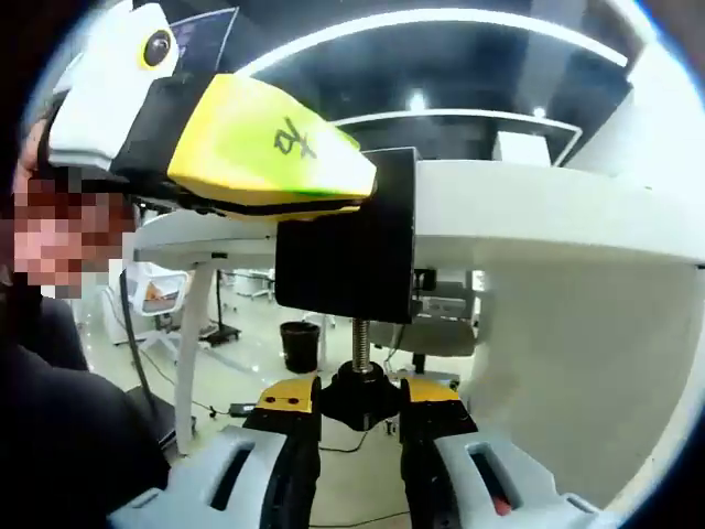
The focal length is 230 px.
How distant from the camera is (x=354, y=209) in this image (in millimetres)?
67

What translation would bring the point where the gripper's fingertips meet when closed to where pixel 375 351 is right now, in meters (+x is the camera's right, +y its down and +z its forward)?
(0.084, 0.653, 1.663)

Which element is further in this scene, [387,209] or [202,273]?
[202,273]

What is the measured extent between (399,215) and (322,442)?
1004mm

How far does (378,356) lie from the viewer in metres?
1.679

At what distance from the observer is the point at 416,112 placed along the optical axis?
275.6 centimetres

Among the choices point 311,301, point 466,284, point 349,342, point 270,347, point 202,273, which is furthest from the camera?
point 349,342

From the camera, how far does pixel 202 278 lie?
1.720 feet

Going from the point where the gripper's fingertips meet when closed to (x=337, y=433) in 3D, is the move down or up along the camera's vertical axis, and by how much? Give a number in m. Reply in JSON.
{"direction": "down", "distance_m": 0.668}

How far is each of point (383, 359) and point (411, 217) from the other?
1.728 m

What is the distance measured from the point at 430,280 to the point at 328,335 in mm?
1721

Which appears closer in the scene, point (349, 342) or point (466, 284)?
point (466, 284)

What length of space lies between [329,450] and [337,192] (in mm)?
977

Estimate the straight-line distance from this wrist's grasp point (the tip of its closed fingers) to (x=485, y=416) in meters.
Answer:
0.833

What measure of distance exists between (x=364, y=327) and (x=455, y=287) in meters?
1.226

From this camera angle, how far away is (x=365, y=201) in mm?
67

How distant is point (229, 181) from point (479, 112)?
11.797 ft

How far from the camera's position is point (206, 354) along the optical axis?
1.321 meters

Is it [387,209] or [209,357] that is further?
[209,357]

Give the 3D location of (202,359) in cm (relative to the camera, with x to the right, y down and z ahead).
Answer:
(-111.8, 66.9, 122.5)

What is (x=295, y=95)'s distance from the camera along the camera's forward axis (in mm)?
2633

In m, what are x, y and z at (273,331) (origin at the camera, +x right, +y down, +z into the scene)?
(-0.872, 0.659, 2.079)

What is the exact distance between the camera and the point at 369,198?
6.6 cm

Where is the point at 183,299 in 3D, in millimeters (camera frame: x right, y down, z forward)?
(-1196, 238, 1193)

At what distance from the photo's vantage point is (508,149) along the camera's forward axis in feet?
8.970

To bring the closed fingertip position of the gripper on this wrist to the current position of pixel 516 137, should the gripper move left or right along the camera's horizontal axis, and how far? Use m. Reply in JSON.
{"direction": "right", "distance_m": 2.375}

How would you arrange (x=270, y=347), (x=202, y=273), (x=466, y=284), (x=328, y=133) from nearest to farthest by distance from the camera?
1. (x=328, y=133)
2. (x=202, y=273)
3. (x=466, y=284)
4. (x=270, y=347)
